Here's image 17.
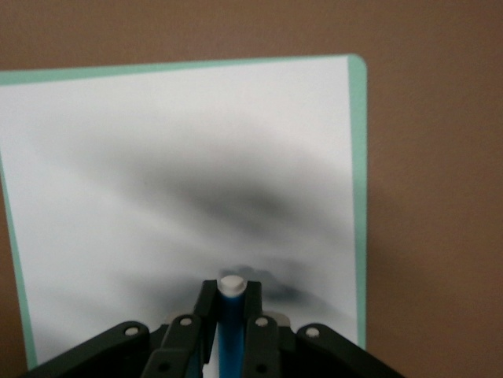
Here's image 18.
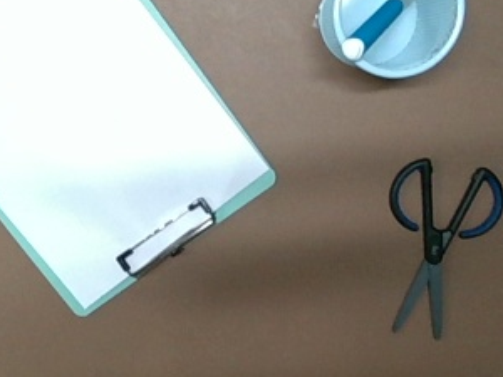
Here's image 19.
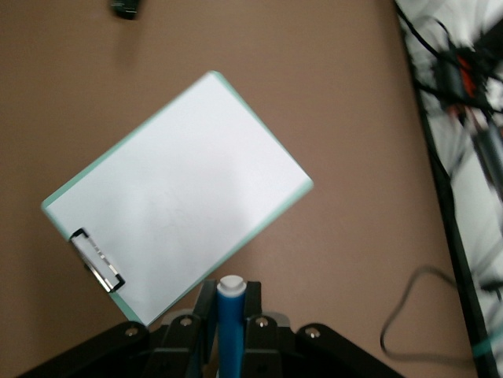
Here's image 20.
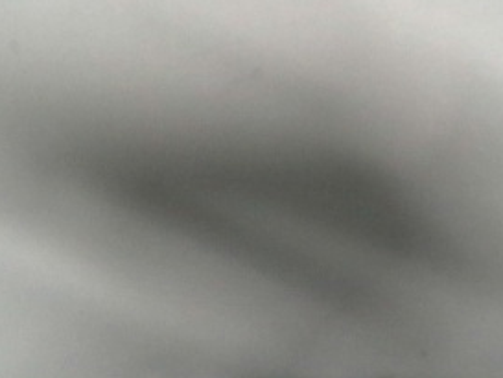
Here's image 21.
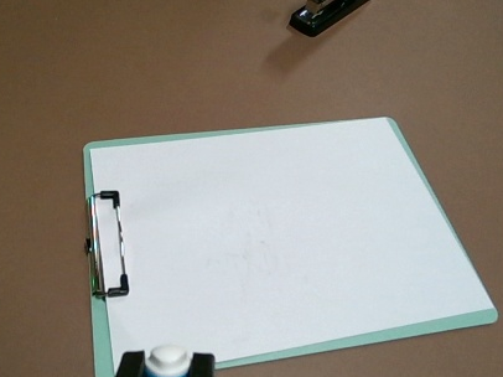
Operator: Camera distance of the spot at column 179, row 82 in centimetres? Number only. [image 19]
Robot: 44.4
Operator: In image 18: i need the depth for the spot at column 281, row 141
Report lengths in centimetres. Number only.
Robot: 56.0
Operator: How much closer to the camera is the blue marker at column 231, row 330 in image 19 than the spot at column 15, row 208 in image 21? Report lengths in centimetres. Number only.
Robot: 23.3
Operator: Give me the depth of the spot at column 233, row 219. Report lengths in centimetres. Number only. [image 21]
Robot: 40.5
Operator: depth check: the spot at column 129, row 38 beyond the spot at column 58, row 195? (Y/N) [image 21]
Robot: Y
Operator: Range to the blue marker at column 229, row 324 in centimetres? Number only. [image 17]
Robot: 14.7
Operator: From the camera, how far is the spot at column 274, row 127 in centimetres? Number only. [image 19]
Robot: 44.1
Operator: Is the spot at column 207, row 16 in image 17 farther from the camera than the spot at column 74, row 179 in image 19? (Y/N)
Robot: N
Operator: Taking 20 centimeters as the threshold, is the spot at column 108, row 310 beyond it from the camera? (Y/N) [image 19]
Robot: Y
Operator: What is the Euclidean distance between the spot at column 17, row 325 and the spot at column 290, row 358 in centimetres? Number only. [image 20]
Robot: 6.1
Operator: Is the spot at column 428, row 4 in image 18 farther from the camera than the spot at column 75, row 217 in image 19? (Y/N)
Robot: Y
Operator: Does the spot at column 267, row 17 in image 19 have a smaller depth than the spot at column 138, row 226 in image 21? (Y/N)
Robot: N
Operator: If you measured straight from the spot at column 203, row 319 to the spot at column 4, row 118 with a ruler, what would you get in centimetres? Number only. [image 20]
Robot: 6.1
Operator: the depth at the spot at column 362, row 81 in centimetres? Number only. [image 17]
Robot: 17.8
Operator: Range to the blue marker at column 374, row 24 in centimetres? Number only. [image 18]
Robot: 48.9
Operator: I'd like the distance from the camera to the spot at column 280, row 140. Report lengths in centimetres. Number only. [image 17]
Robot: 18.2
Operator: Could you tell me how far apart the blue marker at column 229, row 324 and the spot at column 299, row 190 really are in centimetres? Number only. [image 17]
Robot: 8.5
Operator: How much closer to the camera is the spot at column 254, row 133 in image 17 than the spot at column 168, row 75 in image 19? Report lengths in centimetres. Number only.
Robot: 26.3
